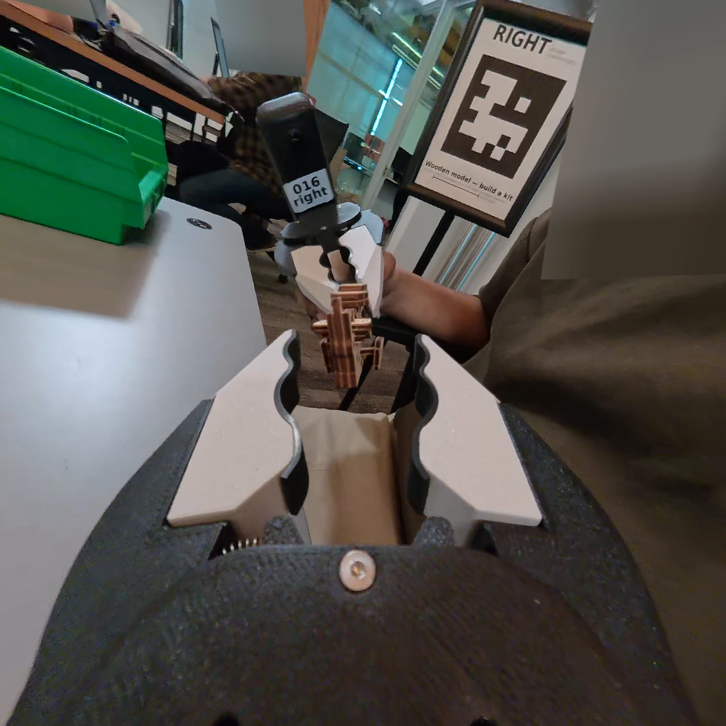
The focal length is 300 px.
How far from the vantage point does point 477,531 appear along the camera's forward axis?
0.064 metres

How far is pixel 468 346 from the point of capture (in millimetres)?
419

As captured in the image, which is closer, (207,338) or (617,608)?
(617,608)

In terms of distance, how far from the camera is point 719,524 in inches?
5.35

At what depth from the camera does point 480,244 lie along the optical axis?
2744 millimetres

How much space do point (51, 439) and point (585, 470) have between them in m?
0.295

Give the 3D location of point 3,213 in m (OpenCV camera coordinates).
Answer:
(-0.320, -0.133, 0.271)

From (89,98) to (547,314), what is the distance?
568 mm

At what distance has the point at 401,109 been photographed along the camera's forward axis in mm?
3219

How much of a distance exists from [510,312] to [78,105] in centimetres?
55.7

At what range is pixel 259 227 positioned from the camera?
1942mm

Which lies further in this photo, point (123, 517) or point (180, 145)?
point (180, 145)

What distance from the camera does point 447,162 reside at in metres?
0.596

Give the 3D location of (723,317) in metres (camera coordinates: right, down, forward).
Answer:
(0.188, -0.024, 0.159)

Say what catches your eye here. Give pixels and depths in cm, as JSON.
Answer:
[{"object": "layered brown wooden model assembly", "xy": [348, 338], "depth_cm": 12.6}, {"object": "grey table", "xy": [118, 373], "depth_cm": 19.8}]

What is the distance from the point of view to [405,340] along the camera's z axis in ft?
1.302

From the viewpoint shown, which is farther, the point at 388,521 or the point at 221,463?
the point at 388,521

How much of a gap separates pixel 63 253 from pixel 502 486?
0.376 m
